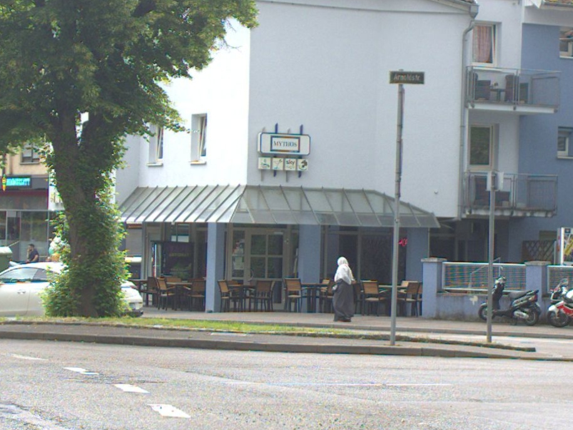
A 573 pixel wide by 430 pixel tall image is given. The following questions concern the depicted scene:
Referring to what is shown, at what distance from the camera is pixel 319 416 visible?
19085 millimetres

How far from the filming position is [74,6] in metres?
36.5

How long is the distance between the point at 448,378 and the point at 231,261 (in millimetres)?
32151

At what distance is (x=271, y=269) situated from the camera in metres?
61.5

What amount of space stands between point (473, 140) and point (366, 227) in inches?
321

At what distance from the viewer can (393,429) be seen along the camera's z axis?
18.1m

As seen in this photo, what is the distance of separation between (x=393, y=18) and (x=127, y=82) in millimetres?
20831

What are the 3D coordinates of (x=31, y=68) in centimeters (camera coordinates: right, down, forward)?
(-441, -252, 3708)

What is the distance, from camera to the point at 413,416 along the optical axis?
1967 cm

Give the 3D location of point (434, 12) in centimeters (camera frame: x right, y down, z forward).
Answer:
(400, -545, 5843)

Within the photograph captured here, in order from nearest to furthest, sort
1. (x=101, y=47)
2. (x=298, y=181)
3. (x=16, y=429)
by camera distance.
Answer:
(x=16, y=429)
(x=101, y=47)
(x=298, y=181)

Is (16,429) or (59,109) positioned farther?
(59,109)

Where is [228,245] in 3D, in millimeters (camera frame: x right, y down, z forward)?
(-1568, 831, 58242)

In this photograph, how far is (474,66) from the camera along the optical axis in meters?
58.6

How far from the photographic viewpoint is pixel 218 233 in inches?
2497

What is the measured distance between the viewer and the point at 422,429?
59.9ft

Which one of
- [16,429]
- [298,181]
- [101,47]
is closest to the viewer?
[16,429]

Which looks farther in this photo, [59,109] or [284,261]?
[284,261]

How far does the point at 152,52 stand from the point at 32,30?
7.28 ft

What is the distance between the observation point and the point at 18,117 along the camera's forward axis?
38089 mm

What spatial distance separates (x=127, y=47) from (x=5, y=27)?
8.29 ft

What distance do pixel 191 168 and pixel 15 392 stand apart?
131ft

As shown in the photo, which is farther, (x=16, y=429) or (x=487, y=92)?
(x=487, y=92)
